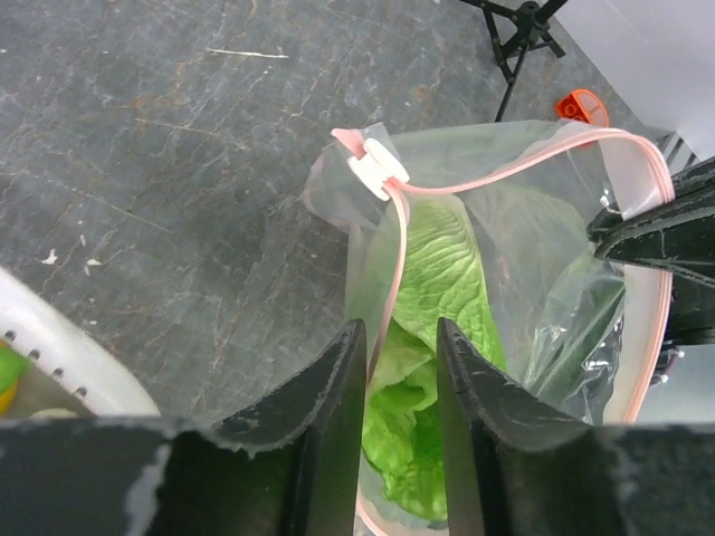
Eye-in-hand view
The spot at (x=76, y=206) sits 36.2cm from the camera.
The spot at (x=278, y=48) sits 44.5cm from the camera.
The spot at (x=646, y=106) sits 61.9cm from the camera.
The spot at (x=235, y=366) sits 37.4cm from the camera.
